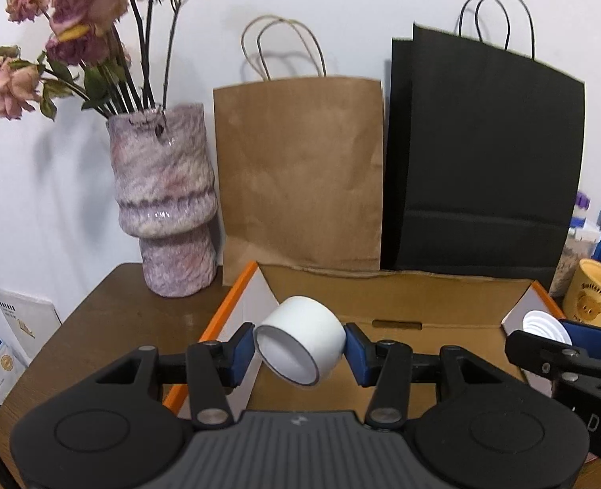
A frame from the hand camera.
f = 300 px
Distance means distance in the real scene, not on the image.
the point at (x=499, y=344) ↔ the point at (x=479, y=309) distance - 5.0 centimeters
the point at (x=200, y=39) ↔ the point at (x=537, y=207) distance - 49.1 centimeters
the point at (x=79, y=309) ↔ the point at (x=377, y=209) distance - 42.9 centimeters
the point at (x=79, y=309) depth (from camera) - 33.0 centimeters
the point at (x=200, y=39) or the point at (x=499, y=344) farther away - The point at (x=200, y=39)
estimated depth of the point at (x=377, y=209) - 33.8 centimeters
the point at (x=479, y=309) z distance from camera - 29.1 centimeters
